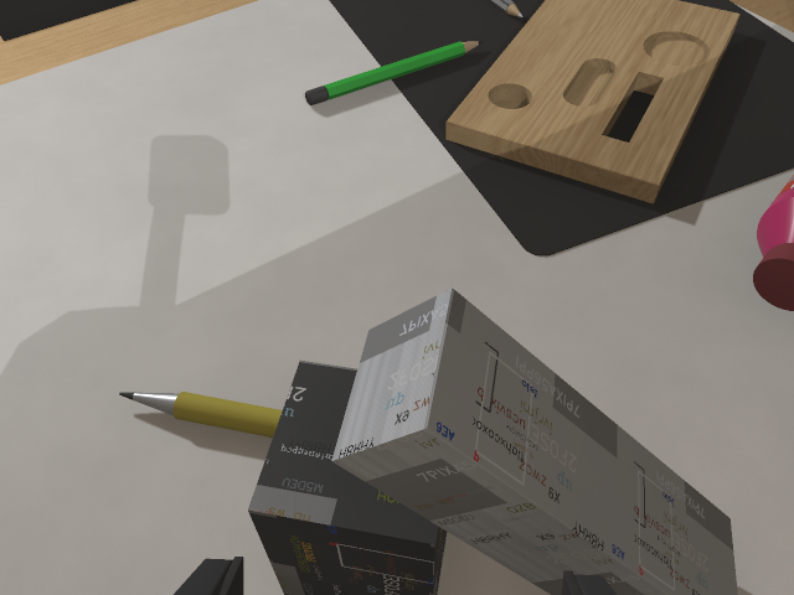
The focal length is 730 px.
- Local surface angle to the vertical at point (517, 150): 1°
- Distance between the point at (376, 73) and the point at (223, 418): 273 mm
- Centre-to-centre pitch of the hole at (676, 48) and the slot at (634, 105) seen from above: 76 mm
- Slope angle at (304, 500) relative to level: 0°
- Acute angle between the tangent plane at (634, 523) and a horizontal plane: 45°
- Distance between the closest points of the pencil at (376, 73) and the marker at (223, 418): 228 mm
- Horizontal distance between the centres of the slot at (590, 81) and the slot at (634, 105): 35 mm
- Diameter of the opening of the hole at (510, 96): 28 mm
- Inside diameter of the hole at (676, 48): 43 mm
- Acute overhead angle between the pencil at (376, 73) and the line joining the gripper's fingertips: 31°
